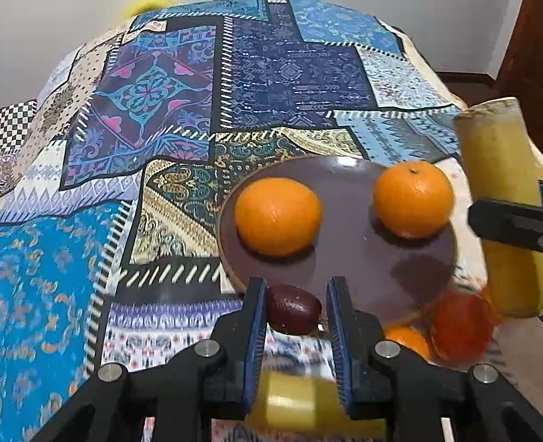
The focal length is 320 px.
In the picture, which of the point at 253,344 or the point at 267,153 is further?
the point at 267,153

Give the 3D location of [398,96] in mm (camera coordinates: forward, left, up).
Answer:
(420, -184, 180)

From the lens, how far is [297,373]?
0.18 m

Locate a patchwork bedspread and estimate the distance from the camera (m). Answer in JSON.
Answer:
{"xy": [36, 286], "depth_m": 0.222}

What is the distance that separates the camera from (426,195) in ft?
0.74

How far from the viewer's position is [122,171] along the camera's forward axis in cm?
32.8

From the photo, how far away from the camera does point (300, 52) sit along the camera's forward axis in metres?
0.44

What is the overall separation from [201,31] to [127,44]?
0.12m

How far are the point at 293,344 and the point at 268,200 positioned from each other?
0.10 meters

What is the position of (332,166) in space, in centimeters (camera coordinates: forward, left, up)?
(31.1, -6.0, 5.4)

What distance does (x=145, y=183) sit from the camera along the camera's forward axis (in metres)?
0.30

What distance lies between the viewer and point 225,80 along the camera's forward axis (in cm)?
40.1

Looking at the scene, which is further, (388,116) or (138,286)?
(388,116)

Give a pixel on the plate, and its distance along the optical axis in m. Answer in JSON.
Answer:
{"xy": [351, 244], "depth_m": 0.255}

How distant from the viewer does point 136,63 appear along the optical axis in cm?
40.9

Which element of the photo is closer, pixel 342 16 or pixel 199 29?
pixel 199 29

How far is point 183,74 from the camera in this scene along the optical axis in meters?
0.41

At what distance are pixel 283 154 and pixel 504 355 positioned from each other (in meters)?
0.28

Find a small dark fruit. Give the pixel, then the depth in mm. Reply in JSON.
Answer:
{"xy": [293, 308], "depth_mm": 124}

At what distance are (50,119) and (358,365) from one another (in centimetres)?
58.3
